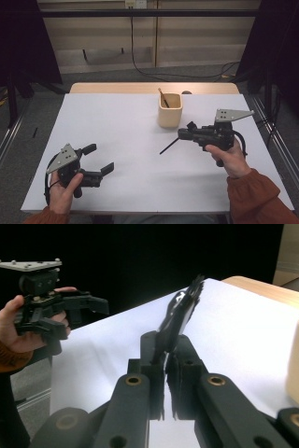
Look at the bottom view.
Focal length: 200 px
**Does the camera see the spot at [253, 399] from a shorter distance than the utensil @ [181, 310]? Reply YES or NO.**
NO

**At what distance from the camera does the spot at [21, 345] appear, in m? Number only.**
0.335

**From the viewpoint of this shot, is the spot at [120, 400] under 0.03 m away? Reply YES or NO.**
NO

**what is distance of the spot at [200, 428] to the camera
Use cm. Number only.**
7.8

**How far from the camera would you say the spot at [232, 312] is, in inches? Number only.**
17.6

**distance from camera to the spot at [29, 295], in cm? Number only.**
31.5

